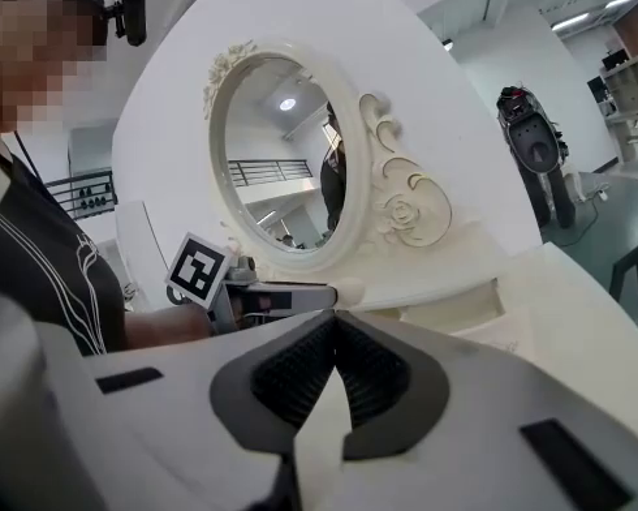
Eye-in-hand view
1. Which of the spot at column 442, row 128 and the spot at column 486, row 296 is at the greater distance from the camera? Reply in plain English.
The spot at column 442, row 128, by depth.
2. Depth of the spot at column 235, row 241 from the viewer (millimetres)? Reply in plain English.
Its depth is about 680 millimeters.
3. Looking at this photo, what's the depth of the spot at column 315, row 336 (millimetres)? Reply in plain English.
Its depth is about 95 millimeters.
